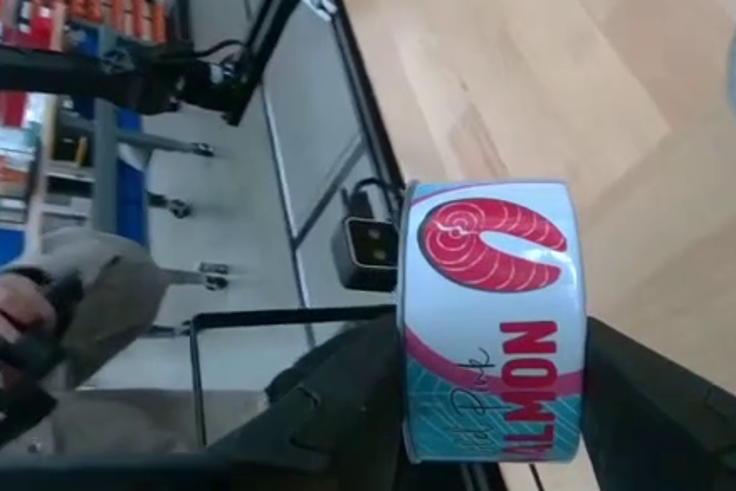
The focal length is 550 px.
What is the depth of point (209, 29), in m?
4.102
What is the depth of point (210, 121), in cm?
384.5
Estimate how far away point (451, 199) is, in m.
0.103
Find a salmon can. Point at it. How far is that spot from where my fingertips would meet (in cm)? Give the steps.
Where the fingertips would meet: at (494, 334), depth ~ 10.9 cm
Salmon can: at (493, 327), depth ~ 9.2 cm
Forward = object depth - fingertip depth = 9.2 - 10.9 = -1.7 cm
Right of the fingertips ~ -0.2 cm
Down from the fingertips ~ -0.4 cm
Straight-line distance = sqrt(forward**2 + right**2 + down**2) = sqrt((-1.7)**2 + (-0.2)**2 + (-0.4)**2) = 1.8 cm
